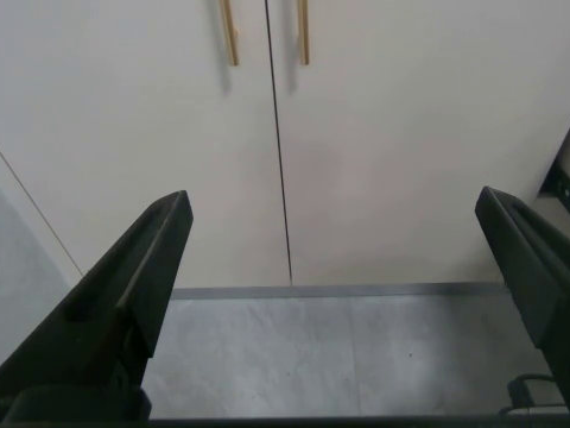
which one is more distant pixel (x=386, y=241) or pixel (x=62, y=158)
pixel (x=386, y=241)
Estimate the distance from the camera to pixel (x=251, y=92). Measure in centimetres.
49.3
which of pixel (x=52, y=260) and pixel (x=238, y=113) does the camera see from farther away
pixel (x=52, y=260)
Is pixel (x=130, y=124) at less than 30 cm from the camera? Answer yes or no.
No
How far into the scene is pixel (x=379, y=315), counting from the camera? Measure in centimetres.
81.8
